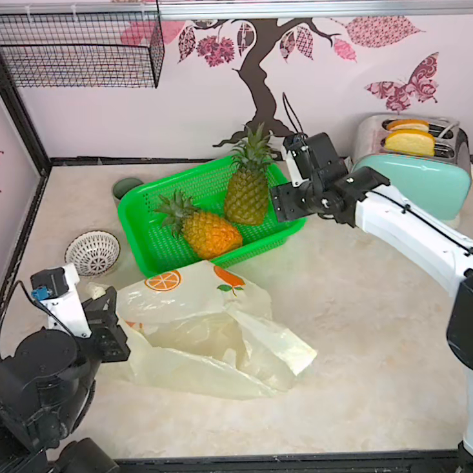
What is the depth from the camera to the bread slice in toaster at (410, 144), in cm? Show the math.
Real size ≈ 10.3 cm
Opposite edges: (384, 144), (435, 144)
Size in pixels = 435 - 384 = 51 px
Focal length ≈ 470 px
Distance = focal length * real size / size in pixels = 470 * 10.3 / 51 = 94.9 cm
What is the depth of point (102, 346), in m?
0.577
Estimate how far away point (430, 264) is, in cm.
56.8
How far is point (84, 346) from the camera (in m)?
0.553
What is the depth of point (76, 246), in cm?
101.0
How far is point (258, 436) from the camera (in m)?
0.810
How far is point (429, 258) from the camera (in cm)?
56.6
